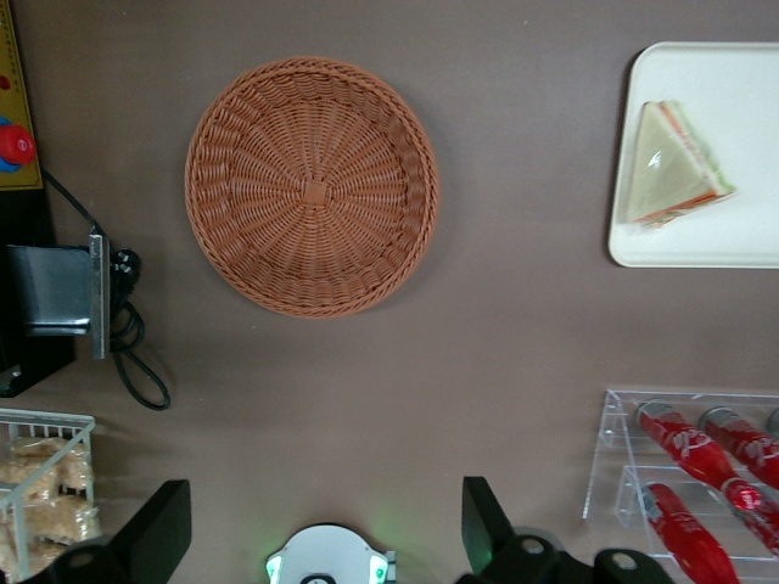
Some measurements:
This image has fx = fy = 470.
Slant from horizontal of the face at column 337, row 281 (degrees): 40 deg
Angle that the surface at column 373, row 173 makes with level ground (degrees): 5 deg
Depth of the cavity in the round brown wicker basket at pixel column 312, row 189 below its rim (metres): 0.045 metres
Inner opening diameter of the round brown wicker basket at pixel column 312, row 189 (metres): 0.275 metres
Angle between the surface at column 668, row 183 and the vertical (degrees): 34 deg
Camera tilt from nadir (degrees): 14 deg
